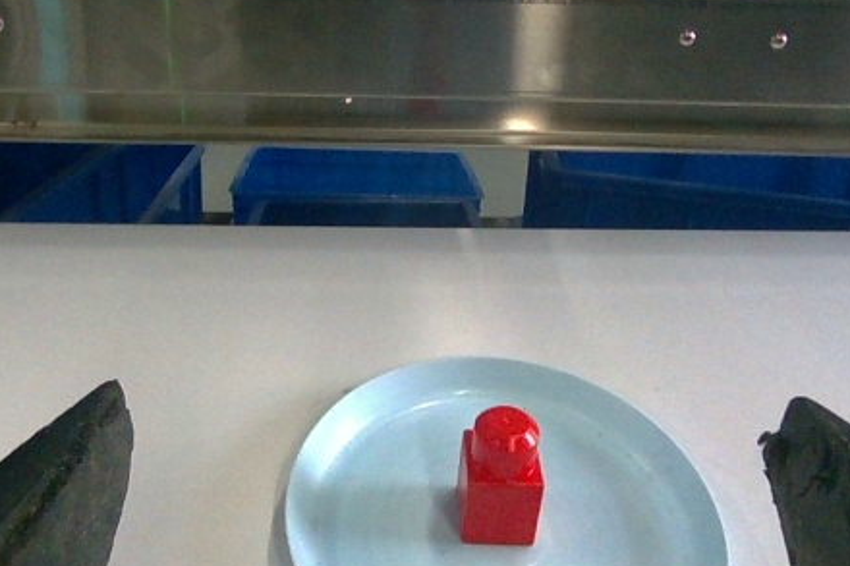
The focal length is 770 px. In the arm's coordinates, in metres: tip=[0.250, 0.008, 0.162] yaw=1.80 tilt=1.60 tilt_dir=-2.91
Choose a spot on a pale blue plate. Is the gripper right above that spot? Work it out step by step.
Pale blue plate: at (368, 532)
Where the gripper would land: below the image
Error right in the image ≈ -0.013 m
Error up in the image ≈ 0.151 m
Image right, in the arm's axes = (cos(yaw), sin(yaw)) = (cos(1.80), sin(1.80)) = (-0.227, 0.974)
Image up, in the arm's axes = (-sin(yaw), cos(yaw)) = (-0.974, -0.227)
Move = error right × image right + error up × image up = -0.013 × (-0.227, 0.974) + 0.151 × (-0.974, -0.227) = (-0.144, -0.047) m
New position = tip + move = (0.250, 0.008) + (-0.144, -0.047) = (0.106, -0.039) m
Length of the move = √((-0.144)² + (-0.047)²) = 0.151 m
Lined up (within 0.02 m)? 0.151 ≥ 0.02, so no
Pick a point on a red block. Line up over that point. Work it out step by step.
Red block: at (501, 478)
Where the gripper would land: below the image
Error right in the image ≈ 0.040 m
Error up in the image ≈ 0.150 m
Image right, in the arm's axes = (cos(yaw), sin(yaw)) = (cos(1.80), sin(1.80)) = (-0.227, 0.974)
Image up, in the arm's axes = (-sin(yaw), cos(yaw)) = (-0.974, -0.227)
Move = error right × image right + error up × image up = 0.040 × (-0.227, 0.974) + 0.150 × (-0.974, -0.227) = (-0.155, 0.005) m
New position = tip + move = (0.250, 0.008) + (-0.155, 0.005) = (0.095, 0.013) m
Length of the move = √((-0.155)² + 0.005²) = 0.155 m
Lined up to begin with (within 0.02 m)? 0.155 ≥ 0.02, so no
